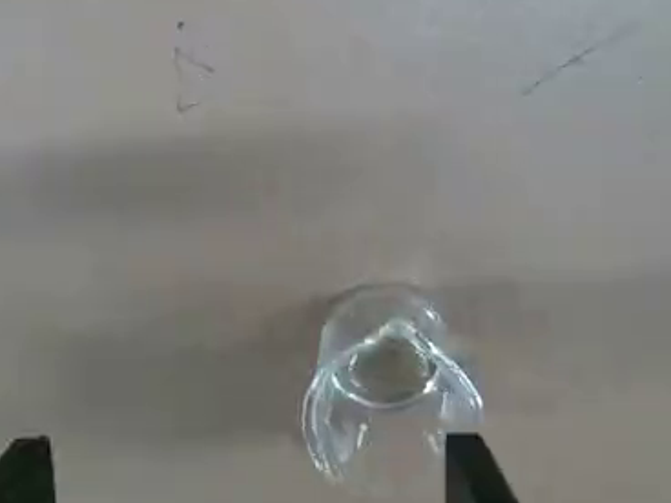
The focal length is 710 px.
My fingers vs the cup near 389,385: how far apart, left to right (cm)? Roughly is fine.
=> Right: 4 cm
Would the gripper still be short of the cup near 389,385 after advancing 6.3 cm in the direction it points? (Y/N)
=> Y
